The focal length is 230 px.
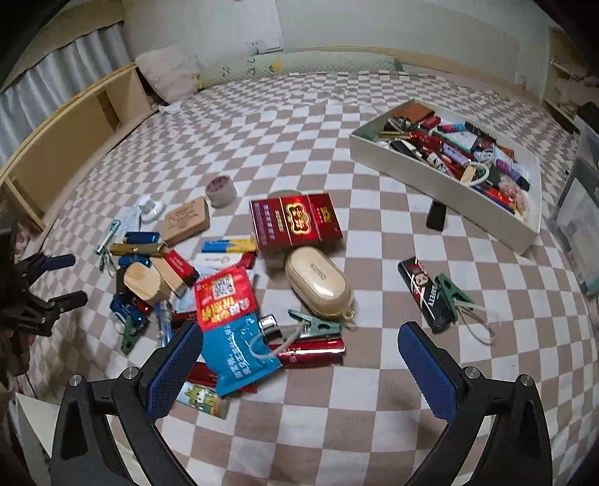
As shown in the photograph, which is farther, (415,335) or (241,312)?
(241,312)

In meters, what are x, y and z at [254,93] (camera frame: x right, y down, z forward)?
(-0.165, -0.573, 0.648)

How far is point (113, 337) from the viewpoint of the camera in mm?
223

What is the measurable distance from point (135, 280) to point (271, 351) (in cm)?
20.7

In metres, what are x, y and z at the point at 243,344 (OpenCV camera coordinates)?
(-0.050, 0.074, 0.184)

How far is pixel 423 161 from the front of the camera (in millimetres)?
298

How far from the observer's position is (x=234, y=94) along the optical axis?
683 mm

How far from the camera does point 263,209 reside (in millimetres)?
227

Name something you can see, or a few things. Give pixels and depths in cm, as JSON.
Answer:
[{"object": "white tray", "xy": [442, 186], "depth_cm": 25.3}, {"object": "green clip", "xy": [318, 323], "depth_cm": 20.1}]

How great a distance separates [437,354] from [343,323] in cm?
13.3

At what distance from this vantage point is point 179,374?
80mm

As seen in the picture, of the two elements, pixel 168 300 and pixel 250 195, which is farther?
pixel 250 195

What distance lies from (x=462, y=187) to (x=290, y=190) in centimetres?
22.5

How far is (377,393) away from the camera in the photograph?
0.163 metres

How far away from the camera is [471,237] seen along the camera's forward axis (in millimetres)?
235

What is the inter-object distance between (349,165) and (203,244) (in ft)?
0.813

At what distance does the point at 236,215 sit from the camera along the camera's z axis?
0.311 metres

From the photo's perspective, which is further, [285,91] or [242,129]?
[285,91]
